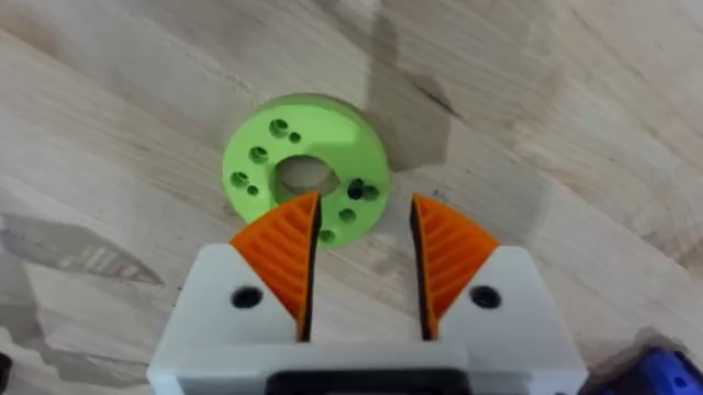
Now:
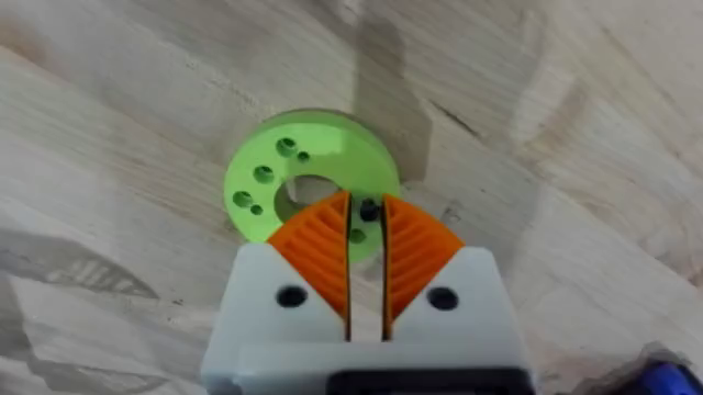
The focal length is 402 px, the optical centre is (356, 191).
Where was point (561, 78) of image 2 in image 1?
[536, 59]
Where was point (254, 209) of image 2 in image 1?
[250, 189]
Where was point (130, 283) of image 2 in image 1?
[136, 269]
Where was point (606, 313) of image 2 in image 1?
[598, 296]
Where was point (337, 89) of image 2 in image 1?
[326, 74]
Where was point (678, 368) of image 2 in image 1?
[675, 354]
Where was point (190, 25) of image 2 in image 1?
[190, 17]
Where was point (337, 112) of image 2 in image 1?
[327, 96]
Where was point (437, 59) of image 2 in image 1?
[418, 44]
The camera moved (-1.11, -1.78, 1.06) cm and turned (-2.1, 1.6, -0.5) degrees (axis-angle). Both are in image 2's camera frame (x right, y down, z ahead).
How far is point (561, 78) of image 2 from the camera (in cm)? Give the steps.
Match in image 1: (536, 59)
Lens distortion: small
With the camera's turn undone = (536, 59) rotated by (2.1, -1.6, 0.5) degrees = (526, 46)
Parallax in x = 526 - 561 = -35 px
Pixels from centre = 526 - 356 = 170 px
Depth = (focal length * move right - pixels from centre * move ahead) / parallax = (402 * (-1.11) - 170 * 1.06) / (-35) = (-446.22 - 180.2) / (-35) = -626.42 / (-35) = 17.9 cm
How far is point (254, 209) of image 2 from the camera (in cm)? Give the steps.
Match in image 1: (250, 189)
Lens distortion: small
With the camera's turn undone = (250, 189) rotated by (2.1, -1.6, 0.5) degrees = (238, 173)
Parallax in y = 173 - 209 = -36 px
Pixels from centre = 173 - 191 = -18 px
Depth = (focal length * move down - pixels from centre * move ahead) / parallax = (402 * (-1.78) - (-18) * 1.06) / (-36) = (-715.56 - (-19.08)) / (-36) = -696.48 / (-36) = 19.3 cm
